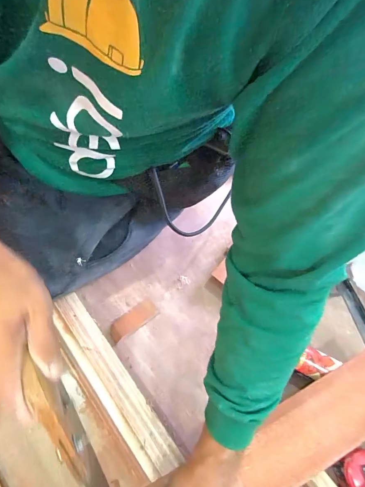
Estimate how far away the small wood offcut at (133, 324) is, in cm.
48.8
